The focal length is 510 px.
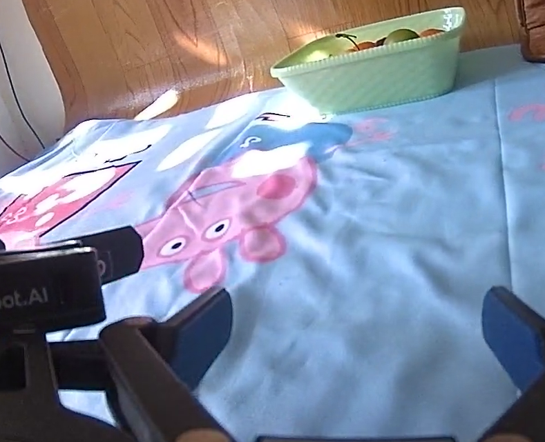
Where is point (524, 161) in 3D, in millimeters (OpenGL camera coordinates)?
(139, 32, -261)

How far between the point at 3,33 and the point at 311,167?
0.713 meters

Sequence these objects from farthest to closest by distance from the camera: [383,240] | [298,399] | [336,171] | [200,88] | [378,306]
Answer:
[200,88] → [336,171] → [383,240] → [378,306] → [298,399]

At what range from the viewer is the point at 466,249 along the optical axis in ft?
0.721

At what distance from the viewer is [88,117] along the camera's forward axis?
0.788 m

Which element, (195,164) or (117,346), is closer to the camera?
(117,346)

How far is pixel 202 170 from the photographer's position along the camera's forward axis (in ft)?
1.410

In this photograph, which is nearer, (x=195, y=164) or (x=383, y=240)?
(x=383, y=240)

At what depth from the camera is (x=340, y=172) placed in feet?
1.091

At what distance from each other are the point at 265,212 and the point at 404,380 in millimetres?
168

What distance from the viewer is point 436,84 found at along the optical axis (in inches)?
15.60

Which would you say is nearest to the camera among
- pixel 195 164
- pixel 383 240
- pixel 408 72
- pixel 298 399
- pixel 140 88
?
pixel 298 399

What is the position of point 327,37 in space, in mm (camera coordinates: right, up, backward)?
(58, 206, -553)

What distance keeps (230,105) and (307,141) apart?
0.733ft

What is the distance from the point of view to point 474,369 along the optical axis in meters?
0.166

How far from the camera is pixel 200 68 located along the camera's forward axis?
2.239 ft

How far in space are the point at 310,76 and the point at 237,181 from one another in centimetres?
11.3

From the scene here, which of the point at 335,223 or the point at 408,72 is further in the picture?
the point at 408,72

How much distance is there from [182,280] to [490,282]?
0.167 meters

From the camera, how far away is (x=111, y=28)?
69.5cm

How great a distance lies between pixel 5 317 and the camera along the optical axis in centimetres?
10.7

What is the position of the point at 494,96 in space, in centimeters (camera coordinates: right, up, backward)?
(16.7, 9.4, -35.8)

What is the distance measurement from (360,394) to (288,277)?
0.087 metres
